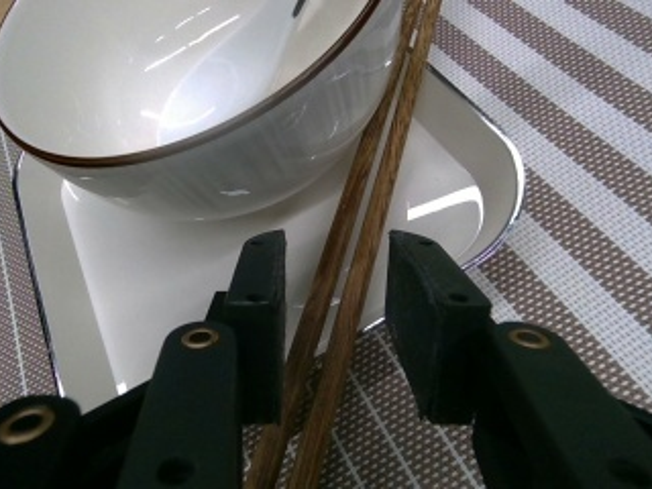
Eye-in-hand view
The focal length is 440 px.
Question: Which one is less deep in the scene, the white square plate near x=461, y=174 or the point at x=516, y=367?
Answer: the point at x=516, y=367

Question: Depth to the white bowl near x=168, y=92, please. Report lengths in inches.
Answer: roughly 6 in

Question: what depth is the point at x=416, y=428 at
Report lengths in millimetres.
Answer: roughly 121 mm

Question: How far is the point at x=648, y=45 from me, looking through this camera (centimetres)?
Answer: roughly 16 cm

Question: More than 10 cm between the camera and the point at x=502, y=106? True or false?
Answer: true

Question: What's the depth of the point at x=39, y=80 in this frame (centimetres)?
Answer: roughly 12 cm

